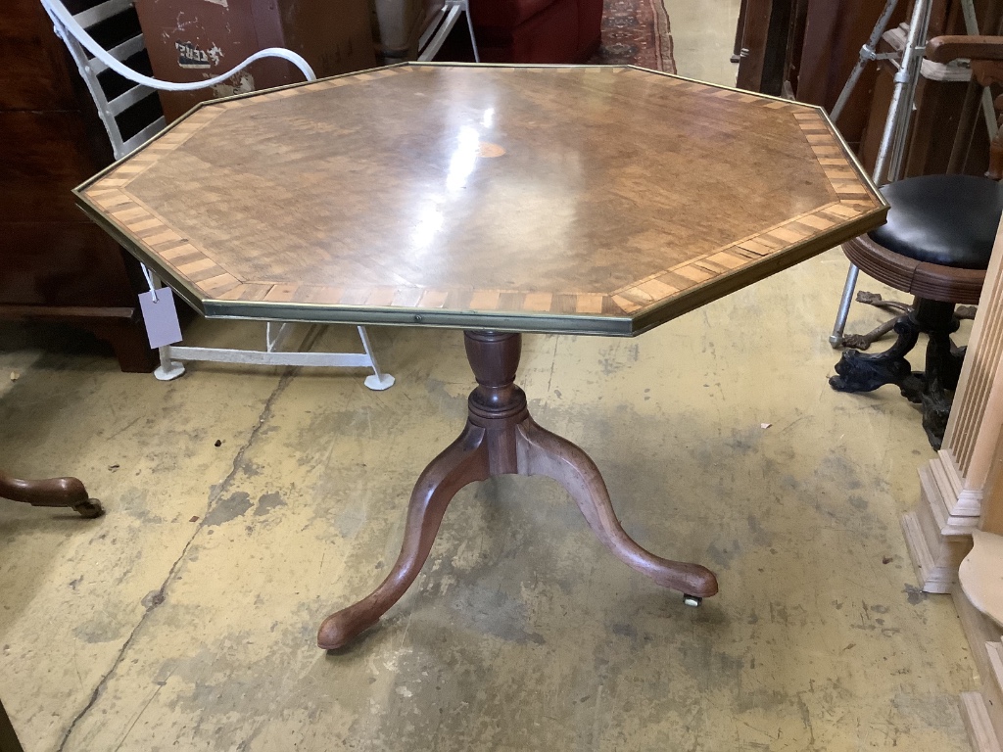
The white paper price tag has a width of 0.2 ft.
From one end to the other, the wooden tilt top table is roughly 3.0 ft.
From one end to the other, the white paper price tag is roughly 0.3 ft.
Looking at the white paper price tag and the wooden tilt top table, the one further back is the white paper price tag.
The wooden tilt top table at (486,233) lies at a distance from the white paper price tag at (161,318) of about 2.9 ft.
